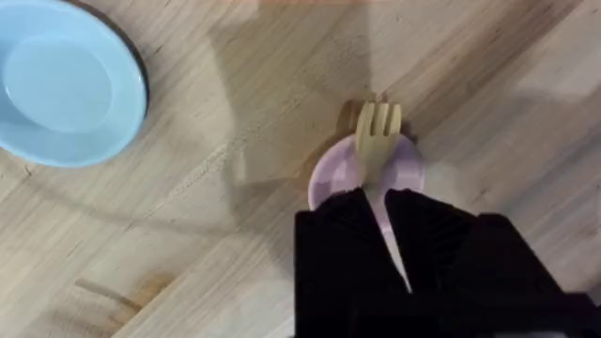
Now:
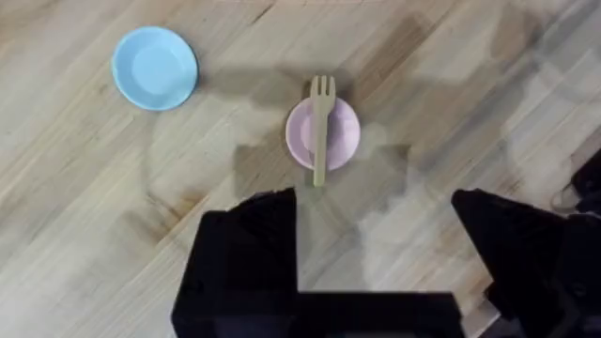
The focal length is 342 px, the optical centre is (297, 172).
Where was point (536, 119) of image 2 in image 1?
out of view
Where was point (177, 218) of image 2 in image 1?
[134, 309]
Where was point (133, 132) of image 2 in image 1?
[33, 197]
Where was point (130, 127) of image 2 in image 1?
[25, 188]
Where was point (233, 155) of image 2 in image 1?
[219, 220]
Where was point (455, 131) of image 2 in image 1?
[549, 169]
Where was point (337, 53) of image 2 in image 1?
[406, 51]
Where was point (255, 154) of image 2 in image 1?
[256, 216]
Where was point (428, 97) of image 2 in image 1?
[528, 122]
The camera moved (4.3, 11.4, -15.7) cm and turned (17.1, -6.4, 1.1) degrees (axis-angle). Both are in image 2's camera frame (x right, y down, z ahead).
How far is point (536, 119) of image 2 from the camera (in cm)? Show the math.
In image 1: out of view, so can't triangulate
Depth by eye ≈ 39.5 cm
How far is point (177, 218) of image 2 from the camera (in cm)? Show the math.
In image 1: (134, 309)
Lens distortion: small
With the camera's turn undone = (134, 309) rotated by (-17.1, 6.4, -1.1) degrees = (158, 440)
Disparity in y = 440 − 218 = 222 px
Pixels from centre = 440 − 172 = 268 px
Depth = (focal length × move down − pixels from centre × move ahead) / disparity = (342 × 11.4 − 268 × (-15.7)) / 222 = (3898.8 − (-4207.6)) / 222 = 8106.4 / 222 = 36.5 cm
